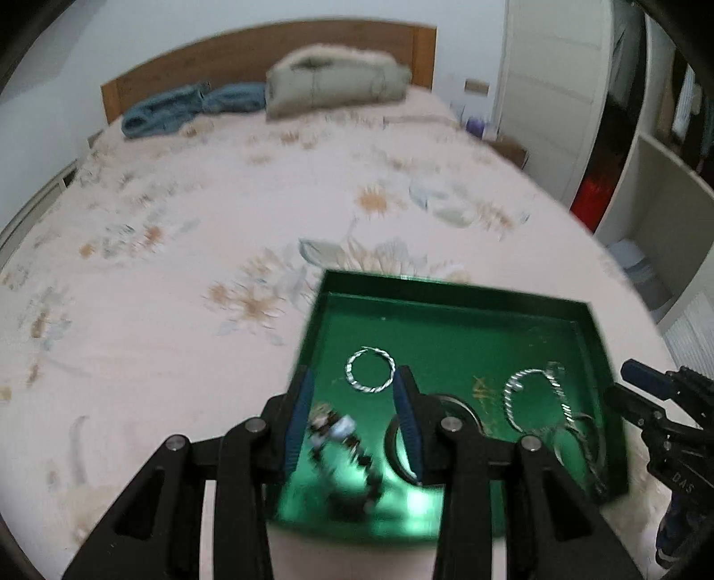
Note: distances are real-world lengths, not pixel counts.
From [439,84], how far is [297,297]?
156.3 centimetres

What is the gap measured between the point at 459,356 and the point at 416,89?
124.6cm

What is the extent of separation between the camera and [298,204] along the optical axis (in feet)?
1.29

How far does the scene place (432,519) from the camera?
13.9 cm

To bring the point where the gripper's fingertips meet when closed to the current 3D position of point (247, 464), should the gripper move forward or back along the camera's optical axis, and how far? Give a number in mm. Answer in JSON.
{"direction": "back", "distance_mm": 71}

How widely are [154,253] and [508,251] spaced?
1.663 feet

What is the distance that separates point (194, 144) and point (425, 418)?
3.360 ft

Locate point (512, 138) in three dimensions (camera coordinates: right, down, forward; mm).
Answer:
(933, -954, 1201)

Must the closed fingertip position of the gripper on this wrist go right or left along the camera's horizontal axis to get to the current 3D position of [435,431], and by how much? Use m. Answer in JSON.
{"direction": "right", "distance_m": 0.026}

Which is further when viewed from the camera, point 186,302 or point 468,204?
point 468,204

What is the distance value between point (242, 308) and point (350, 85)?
0.89m

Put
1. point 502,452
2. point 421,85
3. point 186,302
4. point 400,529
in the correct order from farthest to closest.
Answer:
point 421,85, point 186,302, point 400,529, point 502,452

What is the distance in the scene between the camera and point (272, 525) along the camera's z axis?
0.399 feet

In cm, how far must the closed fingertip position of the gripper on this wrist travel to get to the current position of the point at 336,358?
10.0

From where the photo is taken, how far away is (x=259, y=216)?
14.60 inches

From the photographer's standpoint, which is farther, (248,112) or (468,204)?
(248,112)

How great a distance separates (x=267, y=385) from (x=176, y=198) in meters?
0.45

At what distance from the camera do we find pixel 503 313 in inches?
10.19

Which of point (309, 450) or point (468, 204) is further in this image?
point (468, 204)

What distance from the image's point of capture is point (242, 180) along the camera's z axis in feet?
1.53

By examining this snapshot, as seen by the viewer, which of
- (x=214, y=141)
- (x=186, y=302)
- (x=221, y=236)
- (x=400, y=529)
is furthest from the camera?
(x=214, y=141)

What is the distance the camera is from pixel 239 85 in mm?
826

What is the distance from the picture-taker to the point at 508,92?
1077mm

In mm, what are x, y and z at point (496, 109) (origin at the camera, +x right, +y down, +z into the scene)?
(897, -1193, 1232)

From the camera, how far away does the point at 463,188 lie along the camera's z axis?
17.84 inches

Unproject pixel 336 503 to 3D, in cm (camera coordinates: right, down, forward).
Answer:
(-1.2, 13.8, 14.9)

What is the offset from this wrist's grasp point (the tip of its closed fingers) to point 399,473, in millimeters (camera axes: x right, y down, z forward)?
(32, 86, 32)
